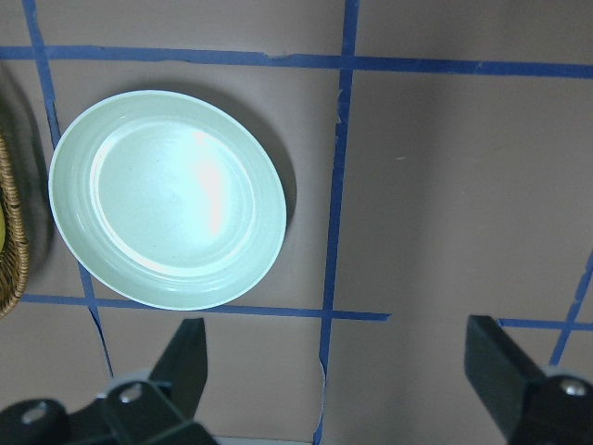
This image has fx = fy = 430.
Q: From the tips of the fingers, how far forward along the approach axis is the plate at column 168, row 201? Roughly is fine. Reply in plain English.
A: The along-axis distance from the fingertips to the plate at column 168, row 201 works out to 0.22 m.
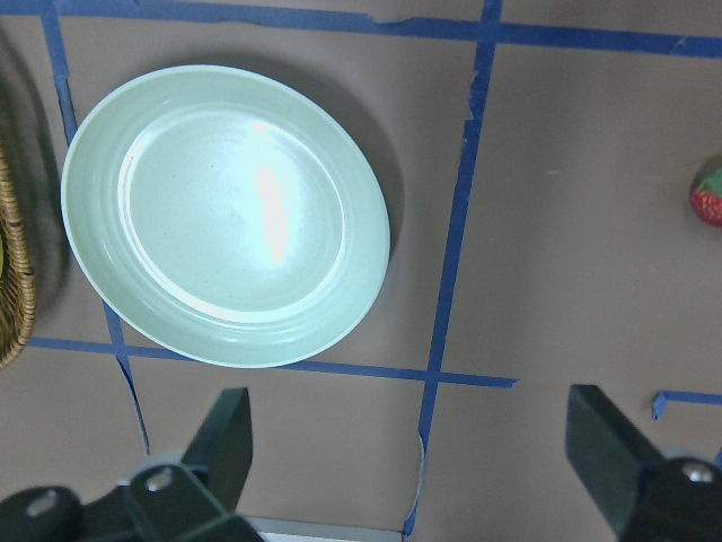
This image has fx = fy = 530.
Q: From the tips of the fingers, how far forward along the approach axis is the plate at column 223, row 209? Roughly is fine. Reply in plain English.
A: The along-axis distance from the fingertips to the plate at column 223, row 209 works out to 0.18 m.
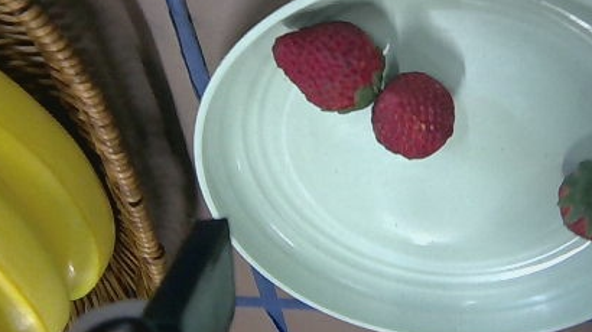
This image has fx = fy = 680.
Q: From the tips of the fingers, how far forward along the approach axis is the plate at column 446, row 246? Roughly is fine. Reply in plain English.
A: The along-axis distance from the fingertips to the plate at column 446, row 246 works out to 0.14 m.
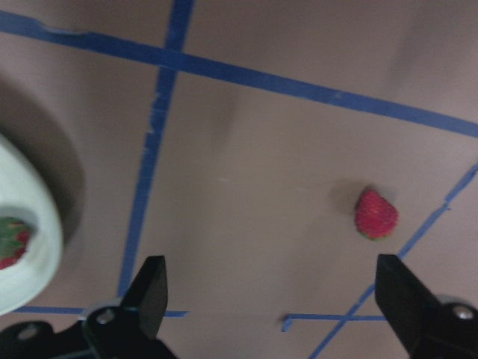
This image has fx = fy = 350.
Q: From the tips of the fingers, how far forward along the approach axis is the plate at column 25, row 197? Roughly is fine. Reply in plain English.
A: The along-axis distance from the fingertips to the plate at column 25, row 197 works out to 0.05 m.
